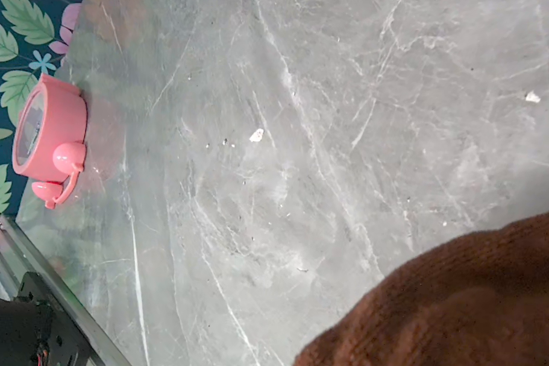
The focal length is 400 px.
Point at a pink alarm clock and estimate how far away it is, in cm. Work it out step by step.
Pixel: (49, 137)
Endpoints: (41, 199), (60, 80)
Span in the image = √((60 - 41)² + (199 - 80)²) = 121 px
Real span ≈ 13.7 cm
Distance = focal length × real span / span in the image = 400 × 13.7 / 121 = 45.3 cm
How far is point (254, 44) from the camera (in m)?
0.296
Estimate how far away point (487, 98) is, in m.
0.180
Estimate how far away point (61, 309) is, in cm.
42.3
